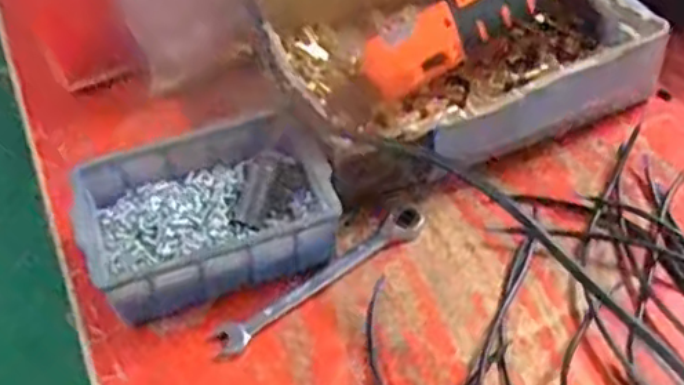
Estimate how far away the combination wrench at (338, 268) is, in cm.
49.4
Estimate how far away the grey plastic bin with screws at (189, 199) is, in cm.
50.2
